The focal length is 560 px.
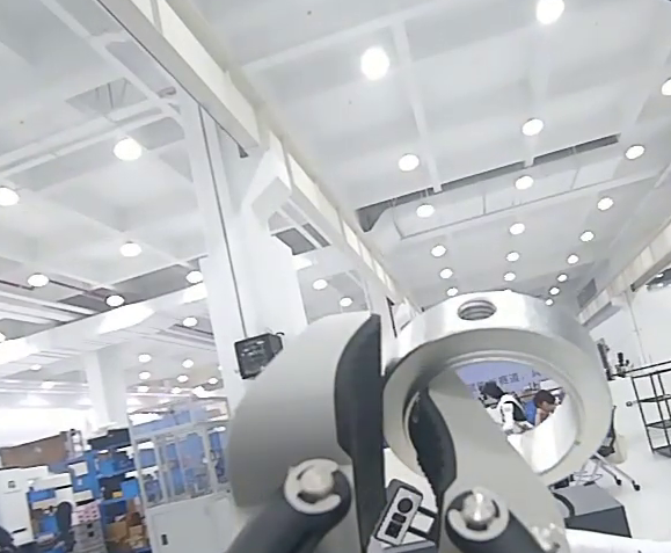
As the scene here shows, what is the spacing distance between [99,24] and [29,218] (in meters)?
2.935

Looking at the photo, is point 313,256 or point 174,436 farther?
point 313,256

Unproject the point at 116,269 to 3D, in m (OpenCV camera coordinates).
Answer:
(-2.689, -0.068, 7.214)

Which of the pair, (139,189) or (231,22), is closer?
(231,22)

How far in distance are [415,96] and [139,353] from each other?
15.401ft

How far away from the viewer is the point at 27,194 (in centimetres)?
593.2

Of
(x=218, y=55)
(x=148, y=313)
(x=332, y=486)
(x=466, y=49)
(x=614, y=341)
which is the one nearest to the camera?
(x=332, y=486)

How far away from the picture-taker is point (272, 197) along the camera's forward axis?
5898 millimetres

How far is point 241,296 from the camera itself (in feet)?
19.355

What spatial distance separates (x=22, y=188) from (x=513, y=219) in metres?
5.976

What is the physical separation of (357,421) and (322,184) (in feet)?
23.339

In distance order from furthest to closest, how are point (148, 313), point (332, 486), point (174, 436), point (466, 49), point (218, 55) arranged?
point (148, 313) → point (174, 436) → point (466, 49) → point (218, 55) → point (332, 486)

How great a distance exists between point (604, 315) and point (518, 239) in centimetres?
165.3

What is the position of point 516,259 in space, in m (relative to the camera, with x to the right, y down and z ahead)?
(2.634, -0.268, 8.028)

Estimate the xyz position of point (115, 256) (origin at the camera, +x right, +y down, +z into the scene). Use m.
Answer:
(-2.642, -0.218, 7.077)

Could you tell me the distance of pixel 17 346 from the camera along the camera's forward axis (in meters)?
7.424

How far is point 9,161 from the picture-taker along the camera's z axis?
5.247 metres

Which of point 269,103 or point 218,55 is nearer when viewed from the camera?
point 218,55

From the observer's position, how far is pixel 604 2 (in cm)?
499.5

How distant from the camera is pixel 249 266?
19.730ft

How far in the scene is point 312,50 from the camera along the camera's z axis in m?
4.919

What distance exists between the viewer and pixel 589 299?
7.406 m

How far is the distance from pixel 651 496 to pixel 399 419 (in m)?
5.113
